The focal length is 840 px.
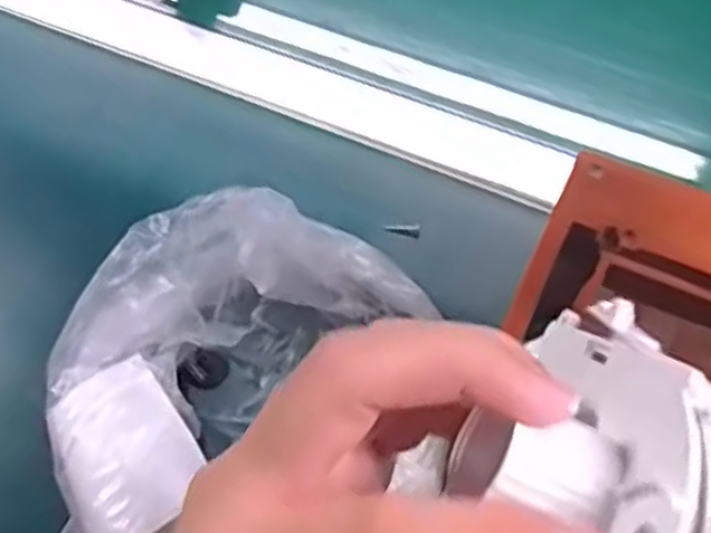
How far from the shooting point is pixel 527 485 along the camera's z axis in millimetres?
169

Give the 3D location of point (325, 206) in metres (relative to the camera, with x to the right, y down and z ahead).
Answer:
(-0.017, -0.034, 0.474)

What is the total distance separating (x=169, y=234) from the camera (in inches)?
15.27

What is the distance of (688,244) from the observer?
37.4 centimetres

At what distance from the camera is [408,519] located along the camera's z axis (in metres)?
0.157

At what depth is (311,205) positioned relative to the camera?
18.64 inches

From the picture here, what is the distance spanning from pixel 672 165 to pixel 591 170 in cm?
16.0

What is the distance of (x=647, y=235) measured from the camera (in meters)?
0.377

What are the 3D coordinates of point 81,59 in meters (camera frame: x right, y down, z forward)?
(-0.184, -0.139, 0.546)

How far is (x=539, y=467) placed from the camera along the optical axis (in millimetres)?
172

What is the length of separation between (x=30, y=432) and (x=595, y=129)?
36.9 cm

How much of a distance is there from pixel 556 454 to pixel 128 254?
0.844 ft

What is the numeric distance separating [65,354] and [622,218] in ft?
0.830

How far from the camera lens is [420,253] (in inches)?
17.56

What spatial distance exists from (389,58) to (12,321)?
10.95 inches

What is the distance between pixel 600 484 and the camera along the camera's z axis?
173mm

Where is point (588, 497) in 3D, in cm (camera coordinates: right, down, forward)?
(4.4, 4.4, 17.0)
